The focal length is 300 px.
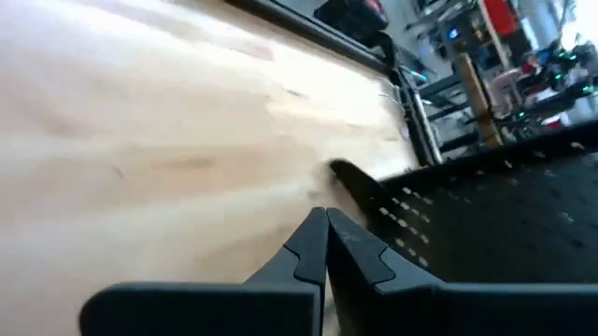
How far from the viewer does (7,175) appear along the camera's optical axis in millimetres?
139

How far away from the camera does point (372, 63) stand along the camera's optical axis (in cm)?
54.9

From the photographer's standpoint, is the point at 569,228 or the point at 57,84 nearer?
the point at 57,84

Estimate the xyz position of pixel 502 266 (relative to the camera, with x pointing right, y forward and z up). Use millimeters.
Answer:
(159, 236, -76)

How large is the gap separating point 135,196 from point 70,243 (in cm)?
4.0

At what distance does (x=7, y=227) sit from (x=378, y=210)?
1.024 feet

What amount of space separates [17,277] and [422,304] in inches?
6.76

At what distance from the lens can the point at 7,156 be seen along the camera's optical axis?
0.142m

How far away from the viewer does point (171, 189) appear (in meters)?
0.199

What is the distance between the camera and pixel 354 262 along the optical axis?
6.8 centimetres

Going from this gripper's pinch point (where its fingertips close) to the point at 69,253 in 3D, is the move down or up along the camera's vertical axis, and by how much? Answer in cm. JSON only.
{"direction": "down", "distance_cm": 2.2}

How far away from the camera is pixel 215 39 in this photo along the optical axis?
0.886 ft

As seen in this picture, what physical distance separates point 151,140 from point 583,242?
0.316 metres

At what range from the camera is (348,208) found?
0.355 metres

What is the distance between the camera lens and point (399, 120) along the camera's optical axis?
0.592 m

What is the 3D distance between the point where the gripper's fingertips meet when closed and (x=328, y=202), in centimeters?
22.0

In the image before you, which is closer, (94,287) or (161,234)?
(94,287)

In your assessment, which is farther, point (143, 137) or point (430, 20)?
point (430, 20)

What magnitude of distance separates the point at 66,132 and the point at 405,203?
30.6 centimetres

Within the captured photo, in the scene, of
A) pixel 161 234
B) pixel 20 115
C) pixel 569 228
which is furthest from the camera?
pixel 569 228

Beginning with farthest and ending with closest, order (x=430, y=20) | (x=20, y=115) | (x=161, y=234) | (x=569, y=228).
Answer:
(x=430, y=20) > (x=569, y=228) > (x=161, y=234) > (x=20, y=115)

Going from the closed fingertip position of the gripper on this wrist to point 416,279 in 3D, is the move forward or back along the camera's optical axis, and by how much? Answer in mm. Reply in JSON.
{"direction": "back", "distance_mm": 50}

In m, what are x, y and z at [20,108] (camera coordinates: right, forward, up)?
(-0.141, 0.150, 0.031)

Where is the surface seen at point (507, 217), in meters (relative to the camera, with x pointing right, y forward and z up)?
(0.183, 0.265, -0.042)

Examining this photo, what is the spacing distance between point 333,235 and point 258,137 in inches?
7.95

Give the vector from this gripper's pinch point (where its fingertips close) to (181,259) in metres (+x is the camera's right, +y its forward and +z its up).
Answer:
(-0.085, 0.080, -0.037)

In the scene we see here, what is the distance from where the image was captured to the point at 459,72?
1.693m
